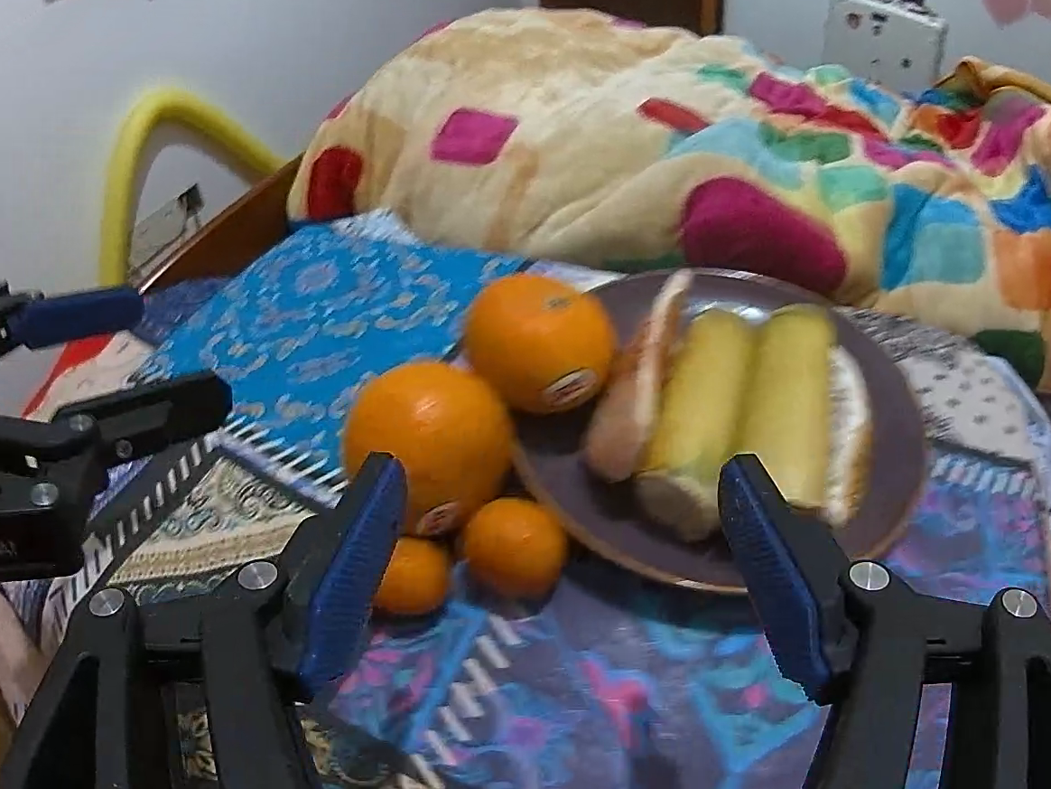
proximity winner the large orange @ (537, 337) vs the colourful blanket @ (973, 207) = the large orange
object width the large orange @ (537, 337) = 6.0 cm
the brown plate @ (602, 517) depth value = 19.9 cm
